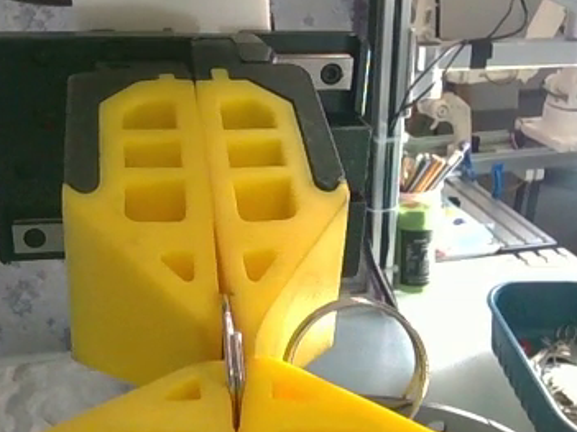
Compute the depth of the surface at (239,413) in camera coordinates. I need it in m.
0.08 m

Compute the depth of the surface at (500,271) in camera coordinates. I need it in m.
0.88 m

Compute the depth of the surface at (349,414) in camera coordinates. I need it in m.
0.08 m

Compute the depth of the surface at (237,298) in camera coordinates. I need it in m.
0.10 m

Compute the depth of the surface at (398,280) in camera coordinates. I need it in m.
0.82 m

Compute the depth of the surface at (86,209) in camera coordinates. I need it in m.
0.10 m

